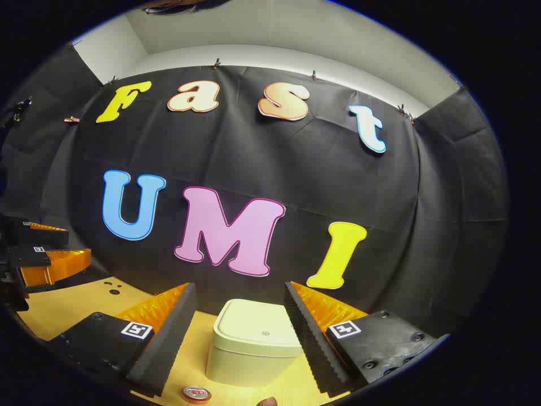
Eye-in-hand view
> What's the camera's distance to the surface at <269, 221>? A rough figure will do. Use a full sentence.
Along the camera's viewing axis, the surface at <269, 221> is 22 in out.
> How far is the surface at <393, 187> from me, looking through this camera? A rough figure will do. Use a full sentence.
The surface at <393, 187> appears at a camera distance of 24 in.
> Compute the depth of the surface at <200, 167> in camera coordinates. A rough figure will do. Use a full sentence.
Measured from the camera, the surface at <200, 167> is 22 in away.
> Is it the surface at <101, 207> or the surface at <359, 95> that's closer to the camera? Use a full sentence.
Of the surface at <101, 207> and the surface at <359, 95>, the one in front from the camera's view is the surface at <101, 207>.
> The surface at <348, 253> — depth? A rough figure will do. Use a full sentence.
Looking through the camera, the surface at <348, 253> is about 23 in away.
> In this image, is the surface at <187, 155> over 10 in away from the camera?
yes
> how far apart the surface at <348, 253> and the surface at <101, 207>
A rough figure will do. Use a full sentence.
The surface at <348, 253> and the surface at <101, 207> are 39 in apart.
